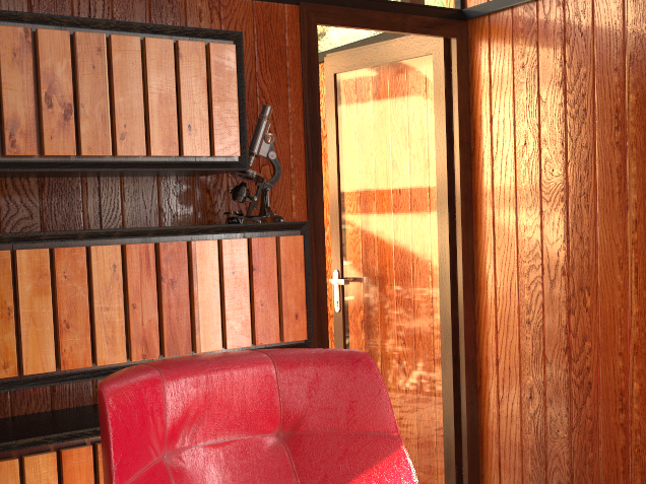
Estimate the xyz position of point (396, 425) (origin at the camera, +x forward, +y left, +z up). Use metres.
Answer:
(1.69, -0.14, -0.35)

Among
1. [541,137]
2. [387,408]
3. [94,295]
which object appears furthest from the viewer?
[541,137]

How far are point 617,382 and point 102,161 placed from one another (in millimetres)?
1764

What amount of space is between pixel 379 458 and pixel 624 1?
1.84 meters

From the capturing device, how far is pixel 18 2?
2.51 metres

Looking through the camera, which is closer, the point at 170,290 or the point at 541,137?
the point at 170,290

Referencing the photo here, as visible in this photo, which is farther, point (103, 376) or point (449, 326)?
point (449, 326)

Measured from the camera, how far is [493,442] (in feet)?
11.2

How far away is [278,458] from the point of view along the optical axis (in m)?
1.72

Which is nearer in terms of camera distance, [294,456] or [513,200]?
[294,456]

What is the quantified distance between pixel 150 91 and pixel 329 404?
108 cm

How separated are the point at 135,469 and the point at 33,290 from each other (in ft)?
2.93

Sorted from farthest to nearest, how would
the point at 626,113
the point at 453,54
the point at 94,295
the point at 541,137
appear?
the point at 453,54
the point at 541,137
the point at 626,113
the point at 94,295

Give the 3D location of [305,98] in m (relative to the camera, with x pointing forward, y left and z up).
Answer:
(3.02, 0.06, 0.48)

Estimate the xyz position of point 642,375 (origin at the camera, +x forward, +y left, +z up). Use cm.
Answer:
(284, -101, -42)

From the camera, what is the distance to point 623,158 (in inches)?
113

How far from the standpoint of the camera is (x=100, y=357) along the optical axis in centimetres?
231

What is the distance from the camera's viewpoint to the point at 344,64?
3836 mm

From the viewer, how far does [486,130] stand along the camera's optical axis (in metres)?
3.37

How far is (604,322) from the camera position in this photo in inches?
116

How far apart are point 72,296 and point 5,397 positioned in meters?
0.44

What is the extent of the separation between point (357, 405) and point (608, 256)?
1.52 metres

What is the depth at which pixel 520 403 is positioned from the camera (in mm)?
3284
